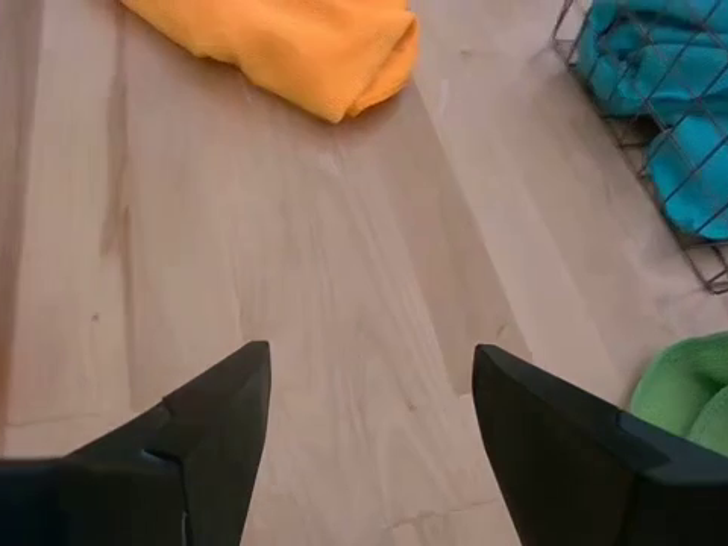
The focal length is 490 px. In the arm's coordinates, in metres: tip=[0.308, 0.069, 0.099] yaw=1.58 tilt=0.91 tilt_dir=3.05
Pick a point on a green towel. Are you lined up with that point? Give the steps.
Green towel: pixel (722, 393)
Going straight down, the gripper lands at: (318, 458)
Gap right in the picture ≈ 0.199 m
Gap up in the picture ≈ 0.034 m
Picture right, in the arm's axes = (cos(yaw), sin(yaw)) = (cos(1.58), sin(1.58)) = (-0.009, 1.000)
Picture up, in the arm's axes = (-sin(yaw), cos(yaw)) = (-1.000, -0.009)
Move = gap right · picture right + gap up · picture up = 0.199 · (-0.009, 1.000) + 0.034 · (-1.000, -0.009) = (-0.036, 0.199) m
Target = tip + move = (0.308, 0.069) + (-0.036, 0.199) = (0.272, 0.268) m
Distance to move = √((-0.036)² + 0.199²) = 0.202 m
Lined up (within 0.02 m)? 0.202 ≥ 0.02, so no
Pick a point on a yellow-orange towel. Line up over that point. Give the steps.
Yellow-orange towel: pixel (320, 50)
Going straight down, the gripper lands at: (318, 458)
Gap right in the picture ≈ -0.006 m
Gap up in the picture ≈ 0.213 m
Picture right, in the arm's axes = (cos(yaw), sin(yaw)) = (cos(1.58), sin(1.58)) = (-0.009, 1.000)
Picture up, in the arm's axes = (-sin(yaw), cos(yaw)) = (-1.000, -0.009)
Move = gap right · picture right + gap up · picture up = -0.006 · (-0.009, 1.000) + 0.213 · (-1.000, -0.009) = (-0.213, -0.008) m
Target = tip + move = (0.308, 0.069) + (-0.213, -0.008) = (0.095, 0.061) m
Distance to move = √((-0.213)² + (-0.008)²) = 0.213 m
Lined up before moving (within 0.02 m)? 0.213 ≥ 0.02, so no
